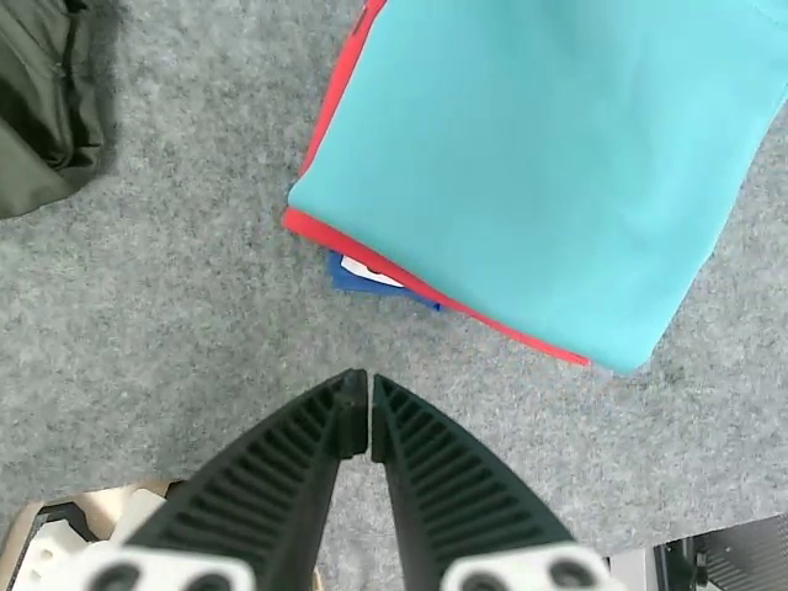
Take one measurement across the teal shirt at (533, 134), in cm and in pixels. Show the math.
Actual size ≈ 15.2 cm
Edges: (334, 70), (734, 199)
Apparent size = √((734 − 334)² + (199 − 70)²) = 420 px
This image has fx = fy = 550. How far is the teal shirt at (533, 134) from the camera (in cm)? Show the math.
Distance = focal length × actual size ÷ apparent size = 550 × 15.2 ÷ 420 = 19.9 cm
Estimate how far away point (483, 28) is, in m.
0.193
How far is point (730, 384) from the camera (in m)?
0.323
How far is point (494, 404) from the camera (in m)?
0.291
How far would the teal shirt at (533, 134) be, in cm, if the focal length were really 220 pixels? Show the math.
Distance = focal length × actual size ÷ apparent size = 220 × 15.2 ÷ 420 = 8.0 cm
